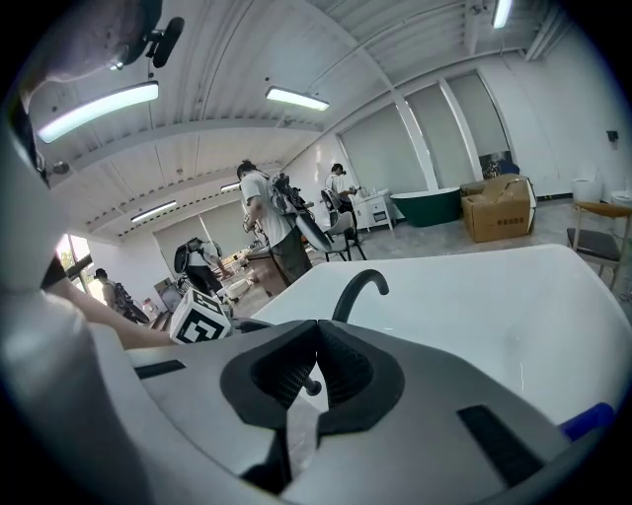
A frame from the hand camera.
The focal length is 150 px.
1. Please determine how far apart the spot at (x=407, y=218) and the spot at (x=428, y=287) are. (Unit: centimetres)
243.1 centimetres
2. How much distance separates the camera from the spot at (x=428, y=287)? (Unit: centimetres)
59.8 centimetres
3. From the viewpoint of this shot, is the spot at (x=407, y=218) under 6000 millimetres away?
yep
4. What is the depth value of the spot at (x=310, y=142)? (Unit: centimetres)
358.0 centimetres
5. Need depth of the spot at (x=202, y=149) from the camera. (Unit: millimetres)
2127 millimetres
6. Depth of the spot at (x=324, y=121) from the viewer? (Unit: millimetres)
2971 millimetres
